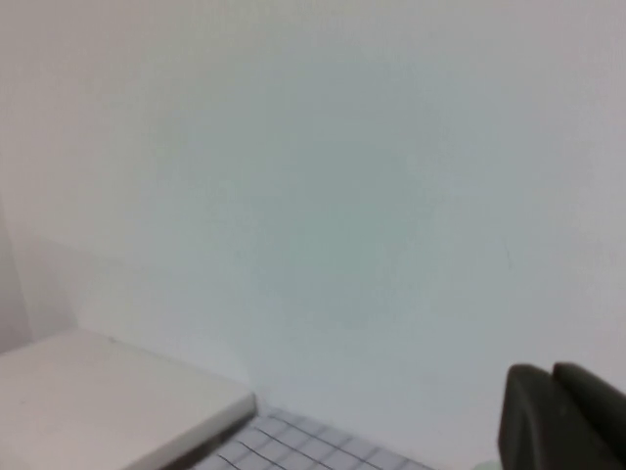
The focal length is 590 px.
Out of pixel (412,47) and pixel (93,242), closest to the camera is pixel (412,47).
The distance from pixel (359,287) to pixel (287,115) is 20.9 cm.
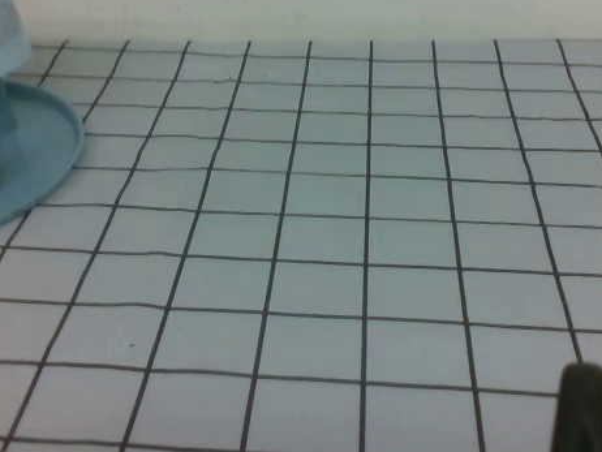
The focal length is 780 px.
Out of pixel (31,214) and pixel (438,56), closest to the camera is pixel (31,214).
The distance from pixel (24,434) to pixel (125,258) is 9.8 cm.
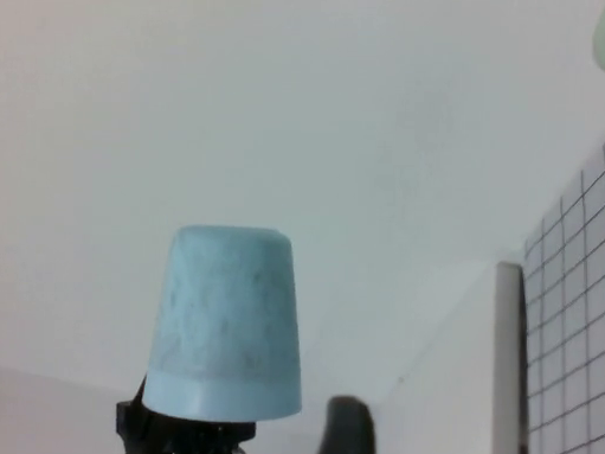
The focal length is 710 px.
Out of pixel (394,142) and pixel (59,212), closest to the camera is pixel (394,142).
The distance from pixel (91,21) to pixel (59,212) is 32.6 cm.
